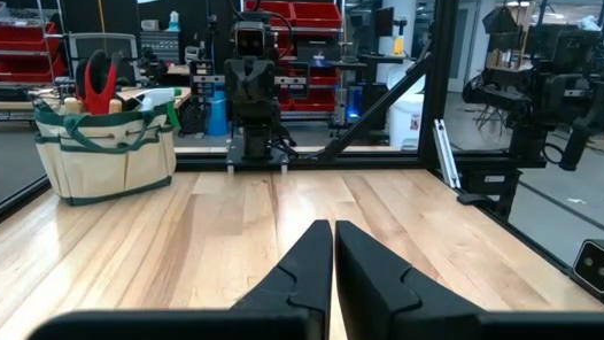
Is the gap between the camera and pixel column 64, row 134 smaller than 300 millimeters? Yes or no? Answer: no
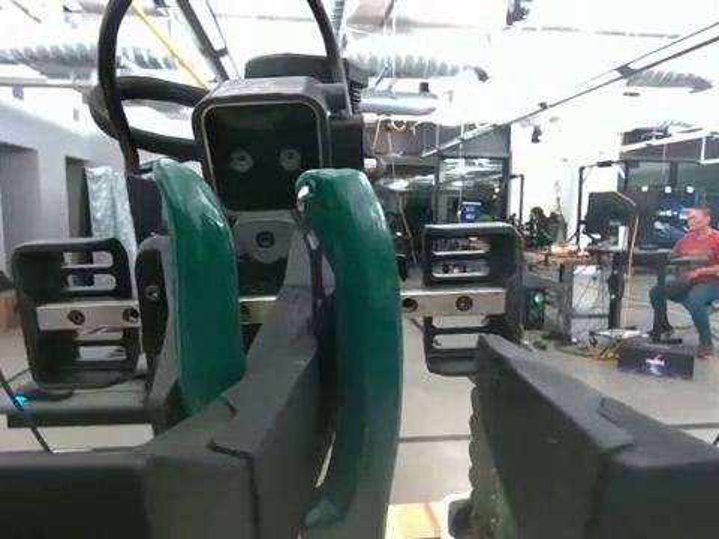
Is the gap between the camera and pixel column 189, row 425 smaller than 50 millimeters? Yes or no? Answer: no
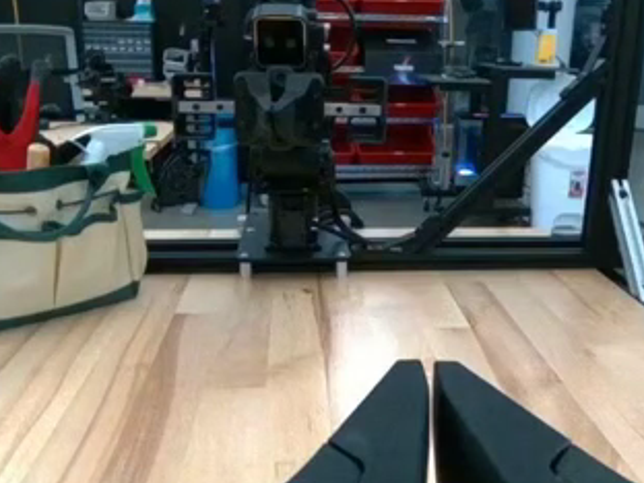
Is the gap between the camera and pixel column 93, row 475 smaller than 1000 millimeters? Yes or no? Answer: yes
